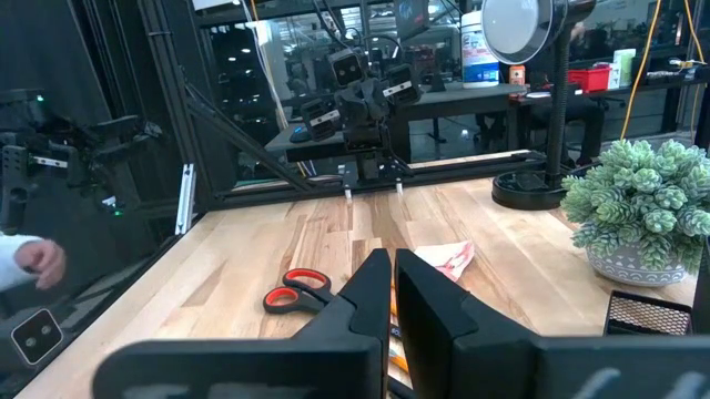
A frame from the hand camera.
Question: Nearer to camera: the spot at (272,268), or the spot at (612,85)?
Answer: spot at (272,268)

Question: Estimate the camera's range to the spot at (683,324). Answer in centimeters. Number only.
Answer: 30.2

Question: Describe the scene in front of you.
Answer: My black gripper reaches over a light wooden tabletop that holds red-and-black handled scissors, a crumpled pink and white item, a black mesh holder and a leafy green plant in a patterned pot. A black lamp stand and a dark mechanical device stand toward the back of the table. Behind them is a cluttered workspace with desks and equipment, and someone's hand shows at the left edge.

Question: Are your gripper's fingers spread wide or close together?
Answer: They are close together, with their tips nearly touching.

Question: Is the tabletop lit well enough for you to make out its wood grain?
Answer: Yes, the tabletop is brightly lit and its wood grain is easy to see.

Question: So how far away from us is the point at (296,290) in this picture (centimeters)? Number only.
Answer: 41.1

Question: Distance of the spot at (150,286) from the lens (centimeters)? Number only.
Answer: 49.0

